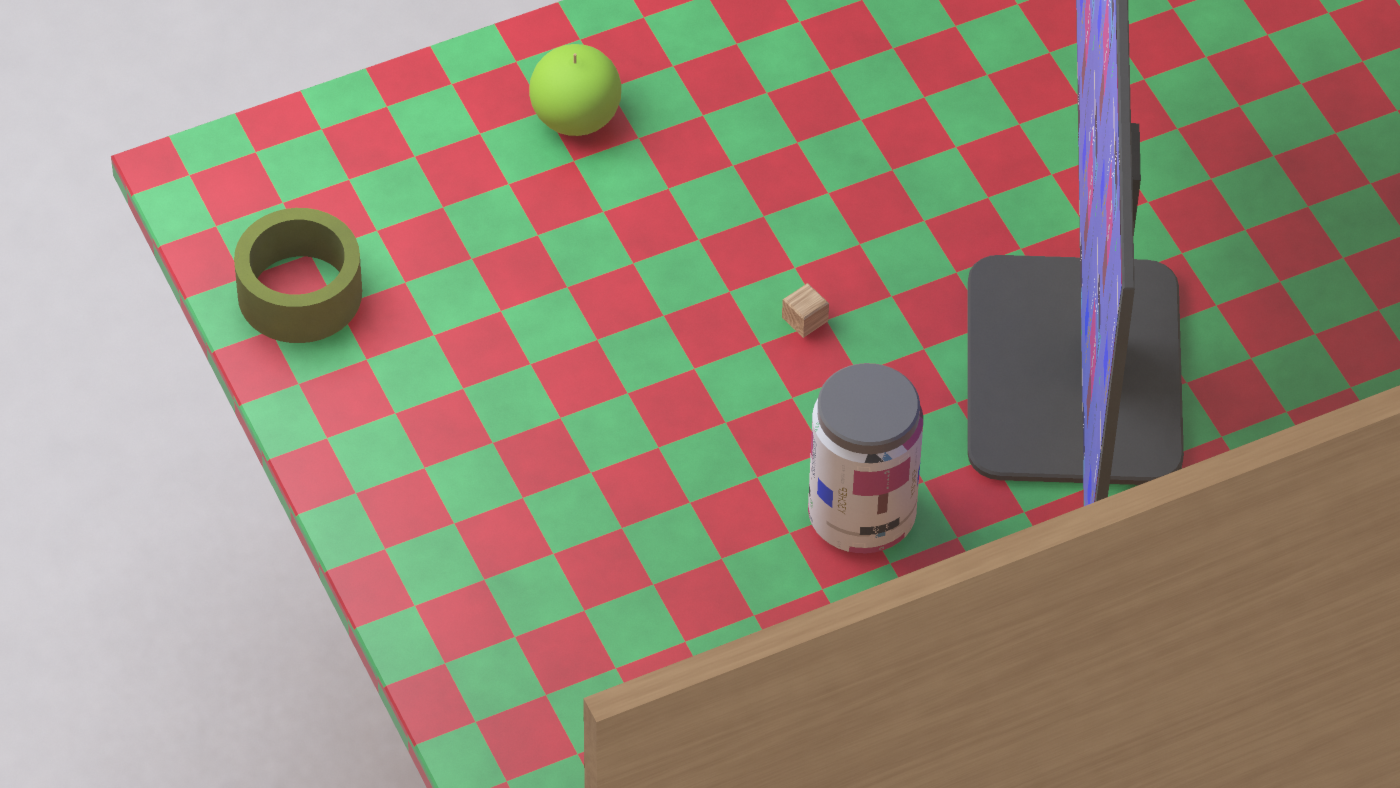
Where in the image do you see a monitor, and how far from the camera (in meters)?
(1081, 315), 4.018 meters

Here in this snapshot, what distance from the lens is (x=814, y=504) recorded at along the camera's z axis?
403.7 centimetres

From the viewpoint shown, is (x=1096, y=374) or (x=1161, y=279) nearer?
(x=1096, y=374)

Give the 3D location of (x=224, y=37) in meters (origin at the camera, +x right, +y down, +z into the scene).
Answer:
(-0.469, -0.352, 5.145)

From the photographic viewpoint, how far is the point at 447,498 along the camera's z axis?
13.388 ft

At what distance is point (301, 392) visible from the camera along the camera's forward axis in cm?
414.0

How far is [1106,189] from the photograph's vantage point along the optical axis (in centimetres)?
378.0

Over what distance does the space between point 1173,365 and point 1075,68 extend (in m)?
0.323

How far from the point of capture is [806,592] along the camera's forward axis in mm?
4032

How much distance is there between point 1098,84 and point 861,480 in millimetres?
351

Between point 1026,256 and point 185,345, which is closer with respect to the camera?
point 1026,256

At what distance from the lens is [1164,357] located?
415.9 centimetres

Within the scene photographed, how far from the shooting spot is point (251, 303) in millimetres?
4151

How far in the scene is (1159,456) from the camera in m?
4.101

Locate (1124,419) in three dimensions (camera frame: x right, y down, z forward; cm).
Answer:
(33.5, 2.0, 412.2)

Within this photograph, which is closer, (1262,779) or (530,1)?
(1262,779)

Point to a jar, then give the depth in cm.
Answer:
[865, 458], 395.0 cm

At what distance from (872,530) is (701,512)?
142 mm

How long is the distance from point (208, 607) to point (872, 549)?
35.88 inches
